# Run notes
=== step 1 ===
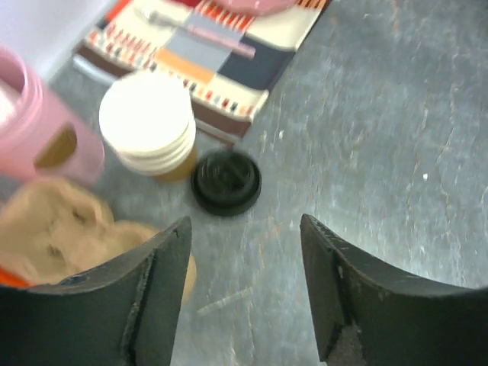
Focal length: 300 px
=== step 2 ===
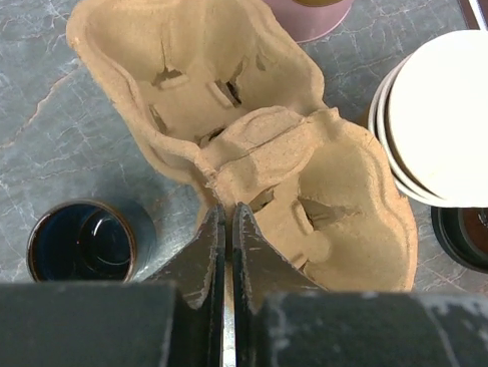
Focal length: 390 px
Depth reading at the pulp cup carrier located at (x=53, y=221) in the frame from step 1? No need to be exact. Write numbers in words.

thirty-five centimetres

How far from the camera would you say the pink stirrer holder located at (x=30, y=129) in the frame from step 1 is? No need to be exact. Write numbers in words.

twenty-eight centimetres

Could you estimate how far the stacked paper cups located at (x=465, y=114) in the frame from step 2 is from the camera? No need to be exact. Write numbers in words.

nineteen centimetres

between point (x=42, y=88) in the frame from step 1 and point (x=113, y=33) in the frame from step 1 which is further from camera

point (x=113, y=33) in the frame from step 1

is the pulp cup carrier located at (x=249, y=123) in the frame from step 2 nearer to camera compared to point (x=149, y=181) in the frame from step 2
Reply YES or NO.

YES

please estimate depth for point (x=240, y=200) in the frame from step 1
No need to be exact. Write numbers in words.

thirty-seven centimetres

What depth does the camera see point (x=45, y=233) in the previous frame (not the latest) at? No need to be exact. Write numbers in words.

thirty-five centimetres

